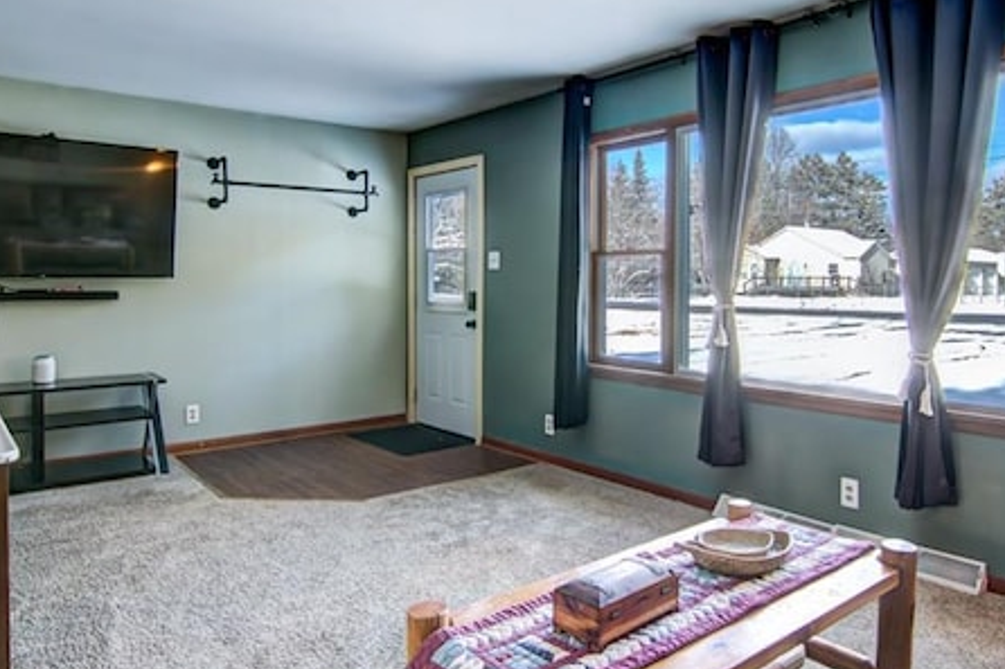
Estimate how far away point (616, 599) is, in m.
1.579
